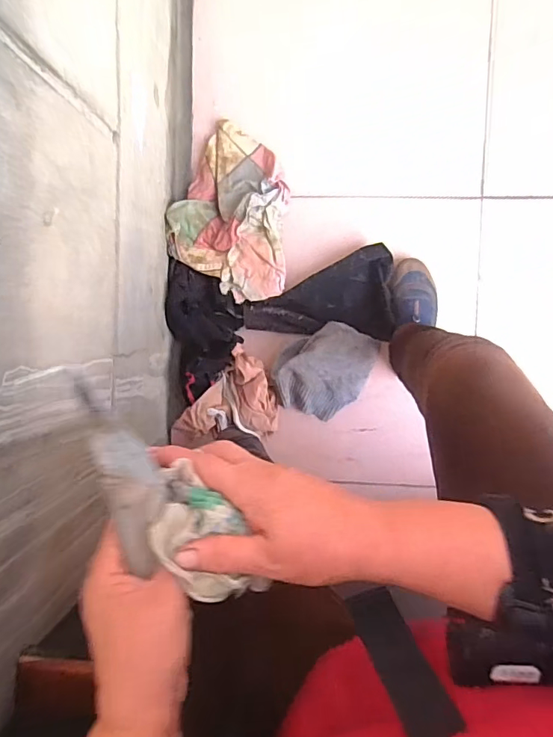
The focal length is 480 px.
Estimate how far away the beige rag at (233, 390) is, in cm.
101.1
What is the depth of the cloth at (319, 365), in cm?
99.3
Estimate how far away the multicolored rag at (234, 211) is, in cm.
97.2
